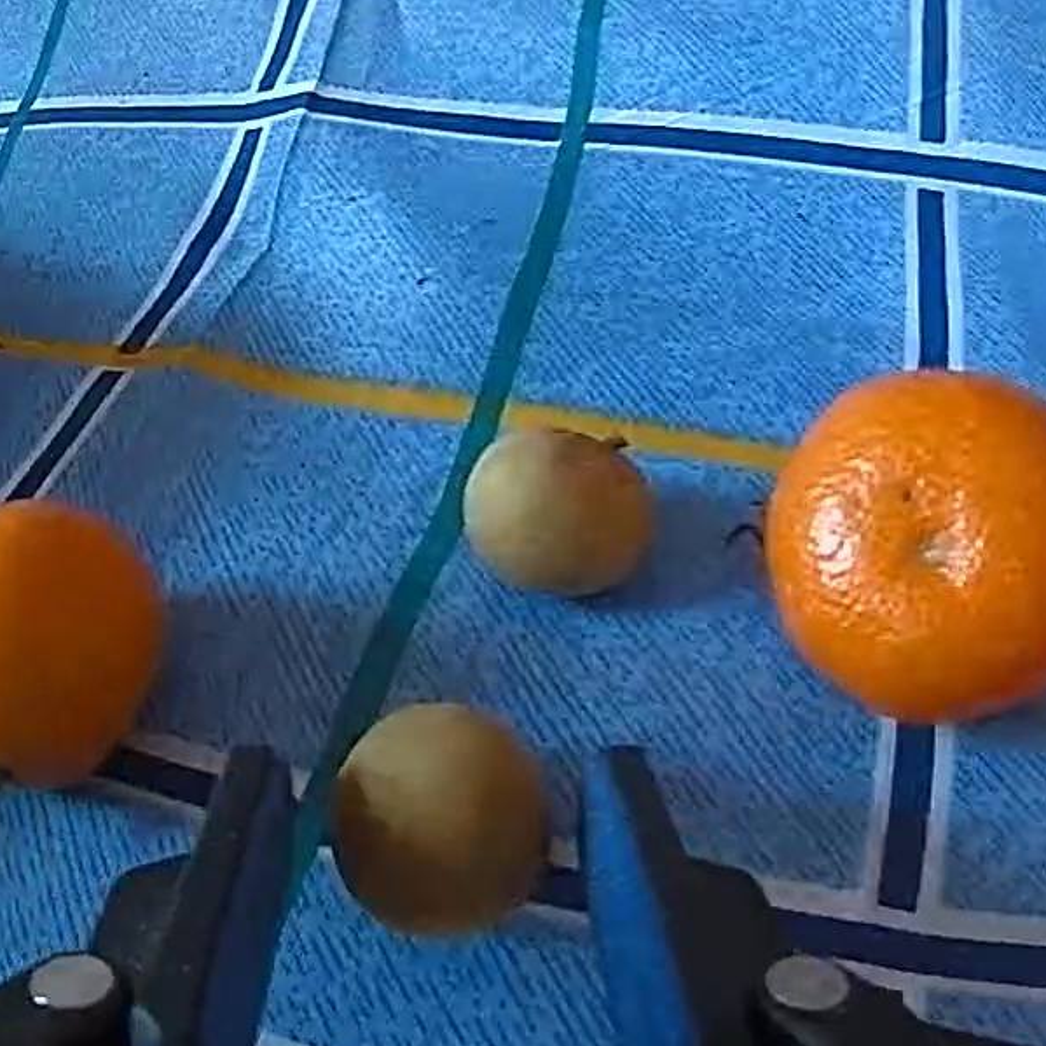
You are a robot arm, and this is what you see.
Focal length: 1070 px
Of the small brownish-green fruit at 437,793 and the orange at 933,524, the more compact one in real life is the small brownish-green fruit.
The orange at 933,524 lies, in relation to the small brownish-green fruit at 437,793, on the right side of it in the image.
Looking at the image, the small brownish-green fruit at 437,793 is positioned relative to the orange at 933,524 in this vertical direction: down.
